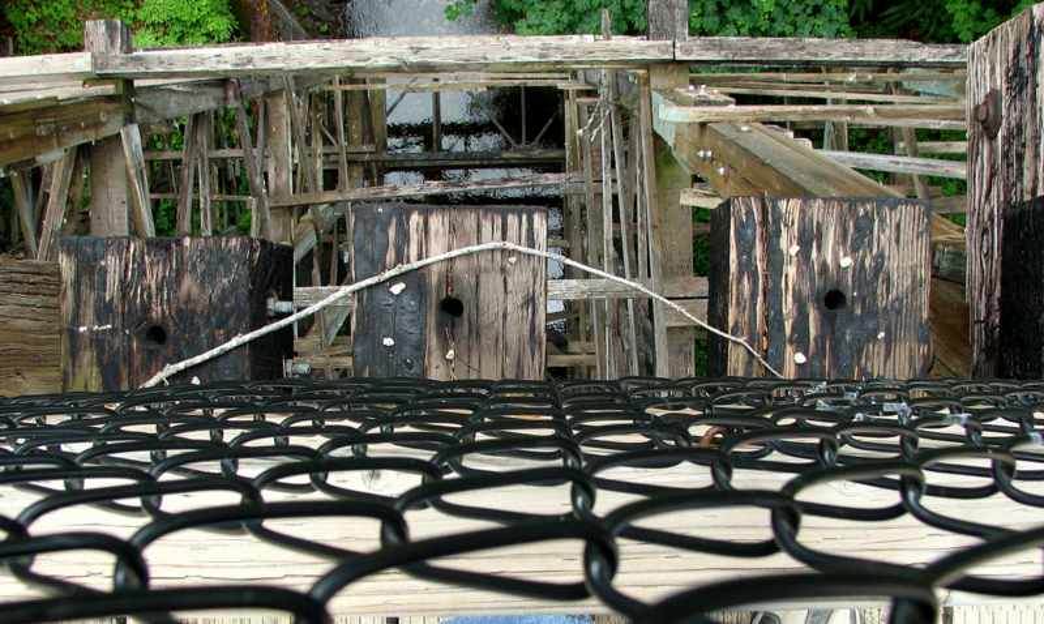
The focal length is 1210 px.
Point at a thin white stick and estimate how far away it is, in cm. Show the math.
Pixel: (429, 261)
Endpoints: (142, 387), (743, 340)
Apparent size = sqrt((743 - 142)**2 + (387 - 340)**2) = 603 px
Real size ~ 66.7 cm
Depth = focal length * real size / apparent size = 1210 * 66.7 / 603 = 133.8 cm
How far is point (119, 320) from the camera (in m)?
1.344
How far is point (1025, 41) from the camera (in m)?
1.399
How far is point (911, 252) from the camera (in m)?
1.347
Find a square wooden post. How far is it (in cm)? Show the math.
Pixel: (821, 286)
Endpoints: (711, 278), (928, 294)
Apparent size = sqrt((928 - 711)**2 + (294 - 278)**2) = 218 px
Real size ~ 24.2 cm
Depth = focal length * real size / apparent size = 1210 * 24.2 / 218 = 134.3 cm
